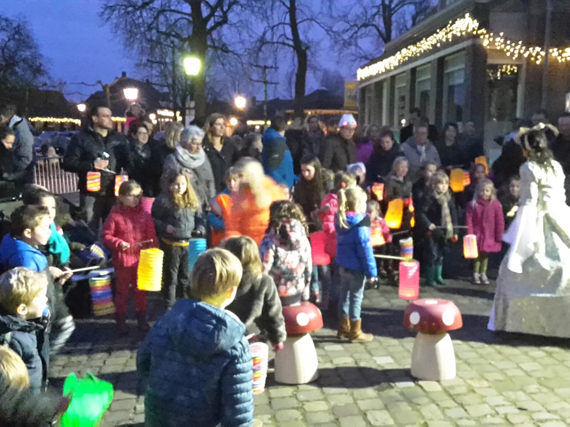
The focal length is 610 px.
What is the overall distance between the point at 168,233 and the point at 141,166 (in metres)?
2.21

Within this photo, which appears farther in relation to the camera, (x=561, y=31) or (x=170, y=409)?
(x=561, y=31)

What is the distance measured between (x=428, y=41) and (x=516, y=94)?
3.77 meters

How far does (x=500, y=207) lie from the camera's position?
8.37 m

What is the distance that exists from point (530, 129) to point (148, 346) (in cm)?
457

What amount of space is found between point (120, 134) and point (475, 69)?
37.8ft

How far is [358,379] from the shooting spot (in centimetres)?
517

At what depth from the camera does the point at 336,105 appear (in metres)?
63.7

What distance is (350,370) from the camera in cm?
536

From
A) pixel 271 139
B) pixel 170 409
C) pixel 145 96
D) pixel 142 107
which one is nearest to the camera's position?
pixel 170 409

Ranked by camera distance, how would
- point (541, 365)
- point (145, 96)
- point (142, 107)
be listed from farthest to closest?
point (145, 96) > point (142, 107) > point (541, 365)

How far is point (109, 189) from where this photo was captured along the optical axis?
25.4ft

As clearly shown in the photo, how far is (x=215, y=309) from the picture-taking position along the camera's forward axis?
2831mm

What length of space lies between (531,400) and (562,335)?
1.42 meters

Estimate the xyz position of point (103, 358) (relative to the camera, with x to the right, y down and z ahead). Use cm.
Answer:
(-170, 136, 568)

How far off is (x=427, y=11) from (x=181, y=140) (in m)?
32.8

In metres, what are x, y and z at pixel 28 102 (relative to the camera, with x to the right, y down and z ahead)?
(-20.65, -8.90, 48.69)

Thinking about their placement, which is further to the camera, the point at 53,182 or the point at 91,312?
the point at 53,182

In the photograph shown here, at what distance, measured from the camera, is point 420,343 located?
5120 mm

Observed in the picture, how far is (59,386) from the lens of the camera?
500 cm

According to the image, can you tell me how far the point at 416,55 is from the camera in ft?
70.8

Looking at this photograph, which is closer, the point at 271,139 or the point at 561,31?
the point at 271,139

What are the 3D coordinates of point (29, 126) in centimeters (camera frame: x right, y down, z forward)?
(-362, -124, 858)
